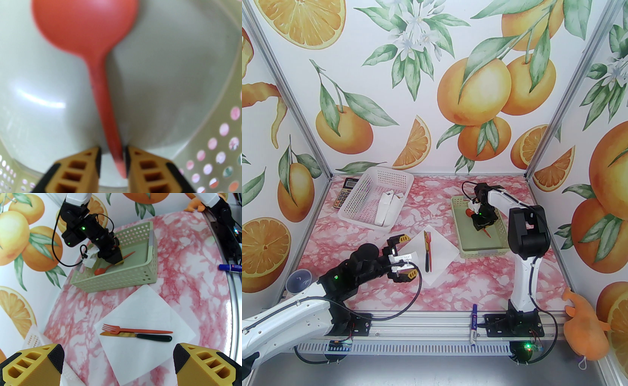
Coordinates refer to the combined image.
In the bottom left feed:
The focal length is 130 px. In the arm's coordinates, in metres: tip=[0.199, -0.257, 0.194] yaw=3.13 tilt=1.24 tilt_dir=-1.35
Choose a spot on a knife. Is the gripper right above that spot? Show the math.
Knife: pixel (135, 335)
Spot straight below the gripper: (164, 361)
Error right in the picture ≈ -0.054 m
Error up in the picture ≈ 0.071 m
Picture right, in the arm's axes = (cos(yaw), sin(yaw)) = (cos(3.13), sin(3.13)) = (-1.000, 0.012)
Picture up, in the arm's axes = (-sin(yaw), cos(yaw)) = (-0.012, -1.000)
Move = error right × picture right + error up × picture up = -0.054 × (-1.000, 0.012) + 0.071 × (-0.012, -1.000) = (0.053, -0.072) m
New position = tip + move = (0.199, -0.257) + (0.053, -0.072) = (0.252, -0.329) m
Length of the move = √(0.053² + (-0.072)²) = 0.089 m
Lined up (within 0.02 m)? 0.089 ≥ 0.02, so no
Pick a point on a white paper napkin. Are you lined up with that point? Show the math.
White paper napkin: pixel (151, 310)
Spot straight below the gripper: (164, 361)
Error right in the picture ≈ -0.009 m
Error up in the picture ≈ 0.129 m
Picture right, in the arm's axes = (cos(yaw), sin(yaw)) = (cos(3.13), sin(3.13)) = (-1.000, 0.012)
Picture up, in the arm's axes = (-sin(yaw), cos(yaw)) = (-0.012, -1.000)
Move = error right × picture right + error up × picture up = -0.009 × (-1.000, 0.012) + 0.129 × (-0.012, -1.000) = (0.007, -0.129) m
New position = tip + move = (0.199, -0.257) + (0.007, -0.129) = (0.206, -0.386) m
Length of the move = √(0.007² + (-0.129)²) = 0.129 m
Lined up (within 0.02 m)? 0.129 ≥ 0.02, so no
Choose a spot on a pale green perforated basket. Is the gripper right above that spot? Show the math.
Pale green perforated basket: pixel (123, 279)
Spot straight below the gripper: (164, 361)
Error right in the picture ≈ -0.058 m
Error up in the picture ≈ 0.218 m
Picture right, in the arm's axes = (cos(yaw), sin(yaw)) = (cos(3.13), sin(3.13)) = (-1.000, 0.012)
Picture up, in the arm's axes = (-sin(yaw), cos(yaw)) = (-0.012, -1.000)
Move = error right × picture right + error up × picture up = -0.058 × (-1.000, 0.012) + 0.218 × (-0.012, -1.000) = (0.055, -0.219) m
New position = tip + move = (0.199, -0.257) + (0.055, -0.219) = (0.254, -0.476) m
Length of the move = √(0.055² + (-0.219)²) = 0.226 m
Lined up (within 0.02 m)? 0.226 ≥ 0.02, so no
